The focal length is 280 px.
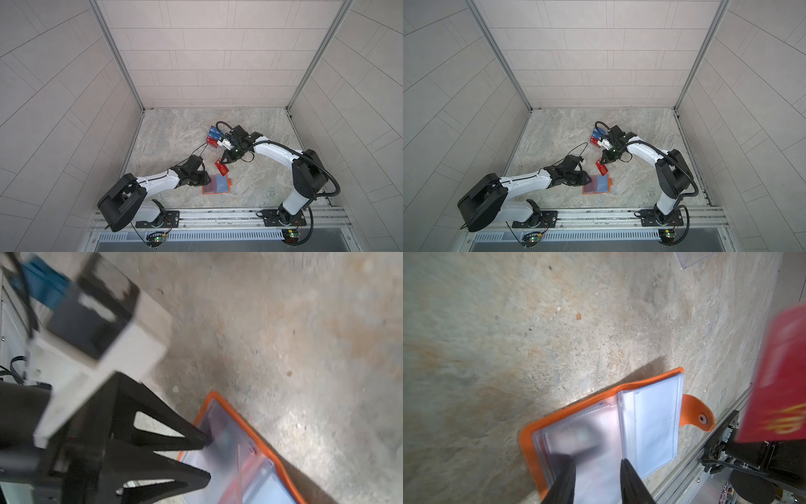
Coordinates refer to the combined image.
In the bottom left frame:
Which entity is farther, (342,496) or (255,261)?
(255,261)

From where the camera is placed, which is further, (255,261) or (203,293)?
(203,293)

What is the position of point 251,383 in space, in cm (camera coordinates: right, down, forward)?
(3.8, 0.5, 20.1)

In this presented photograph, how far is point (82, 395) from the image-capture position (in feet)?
0.473

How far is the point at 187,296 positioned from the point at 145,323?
122mm

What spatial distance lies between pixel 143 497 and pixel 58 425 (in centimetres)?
7.5

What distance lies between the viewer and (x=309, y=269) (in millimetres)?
166

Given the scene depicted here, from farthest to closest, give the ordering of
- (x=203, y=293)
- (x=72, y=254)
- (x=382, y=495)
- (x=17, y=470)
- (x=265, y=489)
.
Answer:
(x=72, y=254) → (x=203, y=293) → (x=265, y=489) → (x=17, y=470) → (x=382, y=495)

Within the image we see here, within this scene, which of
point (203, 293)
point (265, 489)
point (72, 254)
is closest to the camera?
point (265, 489)

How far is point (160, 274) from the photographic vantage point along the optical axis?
0.267 meters

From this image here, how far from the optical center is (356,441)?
0.150 m

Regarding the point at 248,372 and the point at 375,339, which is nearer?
the point at 375,339

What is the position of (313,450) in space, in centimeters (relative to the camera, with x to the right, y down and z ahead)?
(7.3, 4.4, 16.9)

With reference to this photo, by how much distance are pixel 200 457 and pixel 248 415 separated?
6.2 cm

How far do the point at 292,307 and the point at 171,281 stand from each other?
0.122 meters

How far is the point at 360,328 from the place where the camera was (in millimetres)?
147

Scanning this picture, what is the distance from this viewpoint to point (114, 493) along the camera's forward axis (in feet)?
0.555

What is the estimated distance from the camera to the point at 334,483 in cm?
16.0

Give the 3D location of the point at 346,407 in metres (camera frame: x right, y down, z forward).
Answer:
(0.086, 0.017, 0.153)

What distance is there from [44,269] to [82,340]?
0.031 metres

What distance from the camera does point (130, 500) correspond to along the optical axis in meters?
0.191

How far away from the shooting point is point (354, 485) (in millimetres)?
152

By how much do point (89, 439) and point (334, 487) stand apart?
0.150 metres
